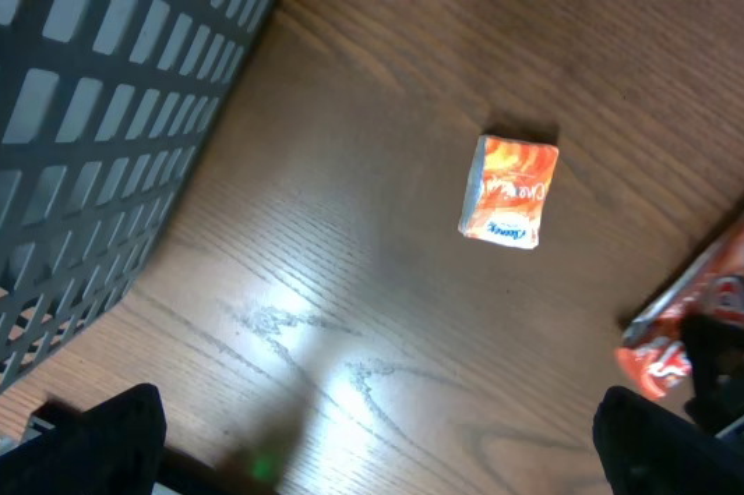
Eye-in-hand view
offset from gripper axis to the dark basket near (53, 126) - Left: 4.5 inches / up: 1.6 inches
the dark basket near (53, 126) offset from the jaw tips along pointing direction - 3.7 inches
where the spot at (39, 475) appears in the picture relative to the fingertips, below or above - Below
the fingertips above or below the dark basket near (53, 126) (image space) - Below
